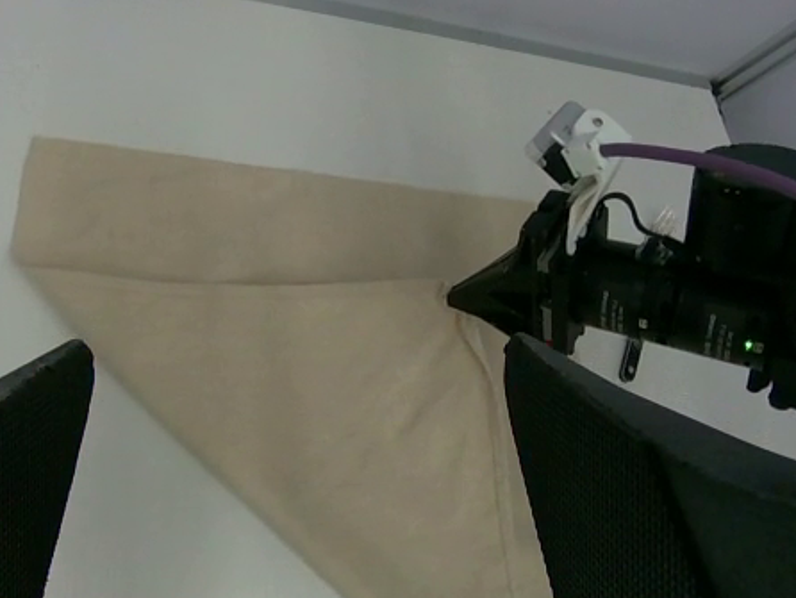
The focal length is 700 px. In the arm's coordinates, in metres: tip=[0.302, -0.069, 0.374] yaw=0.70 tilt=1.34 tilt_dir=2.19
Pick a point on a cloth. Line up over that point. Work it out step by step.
Cloth: at (259, 302)
Going straight down, the gripper lands at: (98, 510)
Error right in the image ≈ 0.106 m
Error up in the image ≈ 0.162 m
Image right, in the arm's axes = (cos(yaw), sin(yaw)) = (cos(0.70), sin(0.70)) = (0.765, 0.644)
Image up, in the arm's axes = (-sin(yaw), cos(yaw)) = (-0.644, 0.765)
Move = error right · image right + error up · image up = 0.106 · (0.765, 0.644) + 0.162 · (-0.644, 0.765) = (-0.023, 0.192) m
Target = tip + move = (0.302, -0.069) + (-0.023, 0.192) = (0.279, 0.123) m
Distance to move = √((-0.023)² + 0.192²) = 0.193 m
Lined up before the move (within 0.02 m)? 0.193 ≥ 0.02, so no
